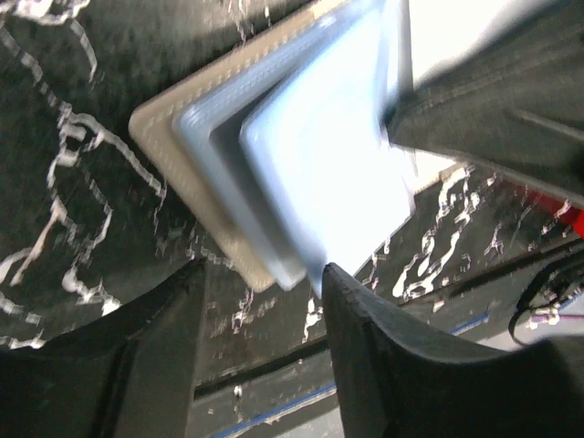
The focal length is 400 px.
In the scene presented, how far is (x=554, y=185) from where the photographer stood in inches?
5.75

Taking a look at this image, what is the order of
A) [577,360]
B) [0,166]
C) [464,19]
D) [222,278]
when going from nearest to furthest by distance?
1. [577,360]
2. [0,166]
3. [464,19]
4. [222,278]

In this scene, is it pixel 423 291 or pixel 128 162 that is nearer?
pixel 128 162

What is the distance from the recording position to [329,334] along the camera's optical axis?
5.39 inches

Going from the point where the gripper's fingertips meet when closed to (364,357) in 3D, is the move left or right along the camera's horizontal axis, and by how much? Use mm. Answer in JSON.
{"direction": "right", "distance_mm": 27}

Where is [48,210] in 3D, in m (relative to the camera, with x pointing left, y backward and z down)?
(0.074, -0.114, -0.003)

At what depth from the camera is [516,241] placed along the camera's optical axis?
0.294 metres

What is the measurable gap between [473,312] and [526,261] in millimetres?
65

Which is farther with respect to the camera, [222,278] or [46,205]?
[222,278]

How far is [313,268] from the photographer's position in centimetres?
16.2

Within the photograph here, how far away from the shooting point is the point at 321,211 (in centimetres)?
14.5

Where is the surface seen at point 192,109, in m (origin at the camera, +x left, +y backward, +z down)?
(0.027, -0.107, -0.030)

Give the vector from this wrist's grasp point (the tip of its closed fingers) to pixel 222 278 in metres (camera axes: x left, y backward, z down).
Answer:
(0.020, -0.024, 0.007)

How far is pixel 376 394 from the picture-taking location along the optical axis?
0.080m

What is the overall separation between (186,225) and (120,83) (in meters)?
0.057

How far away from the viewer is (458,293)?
32.2 cm

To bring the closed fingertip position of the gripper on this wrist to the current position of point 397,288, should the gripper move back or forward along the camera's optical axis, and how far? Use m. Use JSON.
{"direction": "forward", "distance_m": 0.110}

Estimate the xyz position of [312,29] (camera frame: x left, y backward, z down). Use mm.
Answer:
(-6, -109, -52)

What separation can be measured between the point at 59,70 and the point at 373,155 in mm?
103

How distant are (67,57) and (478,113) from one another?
0.120 m

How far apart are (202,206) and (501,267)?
0.284 metres

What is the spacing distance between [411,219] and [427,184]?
0.024 metres

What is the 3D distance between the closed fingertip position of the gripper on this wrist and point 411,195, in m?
0.079

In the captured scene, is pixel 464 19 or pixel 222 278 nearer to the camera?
pixel 464 19

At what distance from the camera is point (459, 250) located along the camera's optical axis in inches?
10.30

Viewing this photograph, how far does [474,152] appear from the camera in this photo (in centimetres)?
14.4

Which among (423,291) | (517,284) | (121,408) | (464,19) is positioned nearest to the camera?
(121,408)
